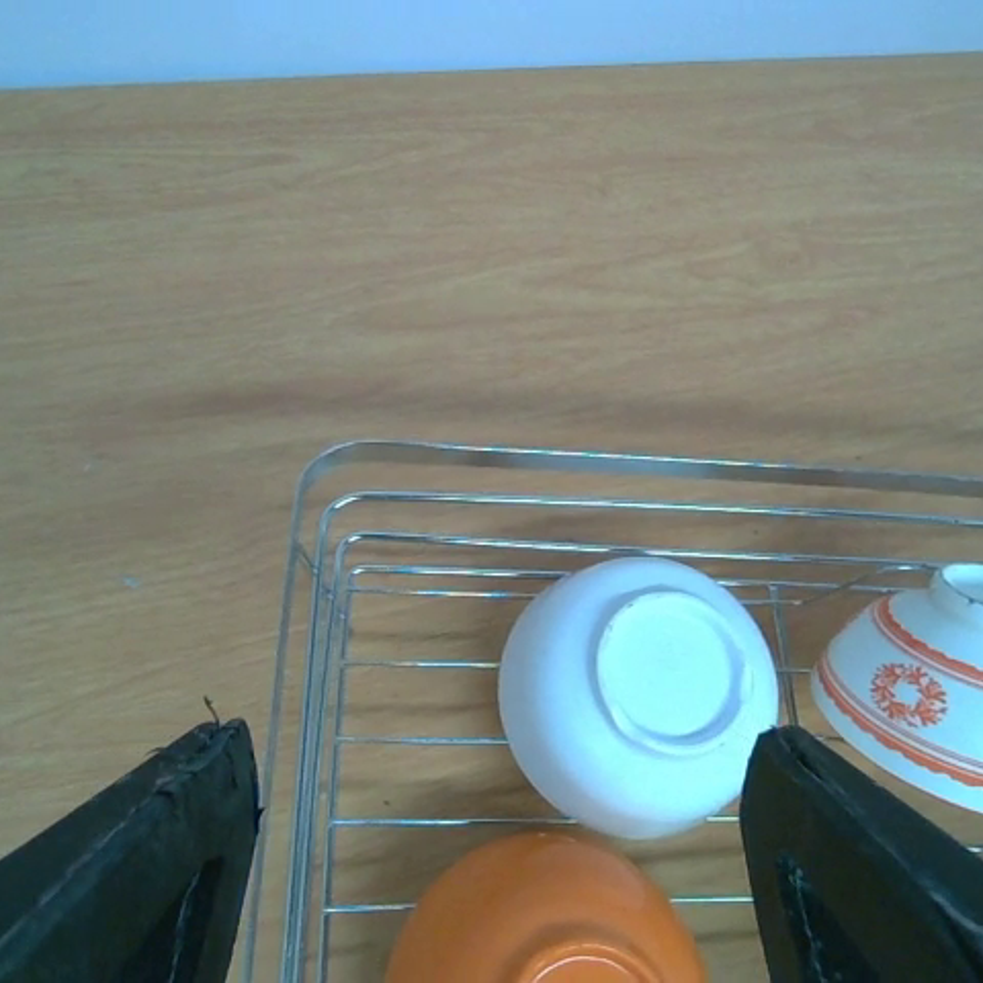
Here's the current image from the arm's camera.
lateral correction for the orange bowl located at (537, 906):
right
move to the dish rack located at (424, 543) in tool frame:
3.7 centimeters left, 11.8 centimeters down, 25.6 centimeters forward
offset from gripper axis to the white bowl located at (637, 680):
4.8 centimeters right, 11.4 centimeters down
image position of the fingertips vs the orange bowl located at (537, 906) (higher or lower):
higher
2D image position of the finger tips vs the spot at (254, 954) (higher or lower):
higher
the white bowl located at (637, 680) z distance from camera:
28.4 centimeters
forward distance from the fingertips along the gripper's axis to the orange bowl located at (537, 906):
9.9 centimeters
